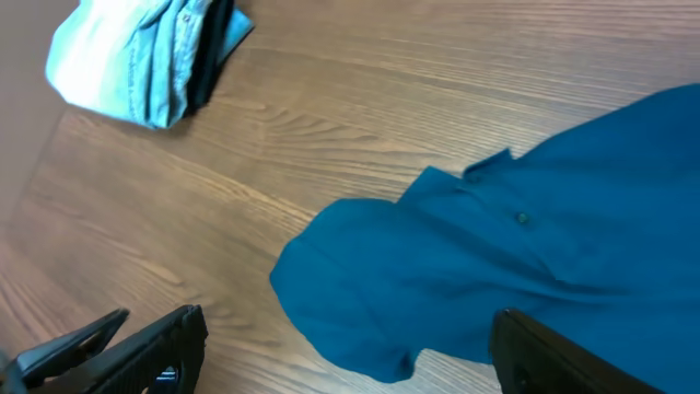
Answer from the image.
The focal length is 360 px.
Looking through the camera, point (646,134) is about 31.7 centimetres away.
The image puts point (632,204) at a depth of 29.4 centimetres.
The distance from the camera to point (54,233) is 64.1 centimetres.
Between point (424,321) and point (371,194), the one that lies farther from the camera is point (371,194).
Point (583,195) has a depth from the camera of 31.3 centimetres.
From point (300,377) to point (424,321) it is 17.9 centimetres.
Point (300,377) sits 41.8 centimetres from the camera.
